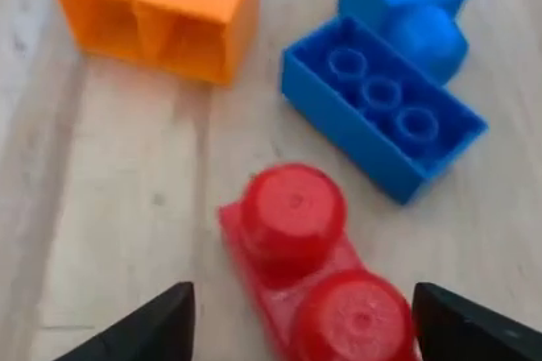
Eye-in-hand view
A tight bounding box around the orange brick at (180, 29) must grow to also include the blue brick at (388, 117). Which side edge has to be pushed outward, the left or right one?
right

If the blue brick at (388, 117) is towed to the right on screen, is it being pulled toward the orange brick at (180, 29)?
no

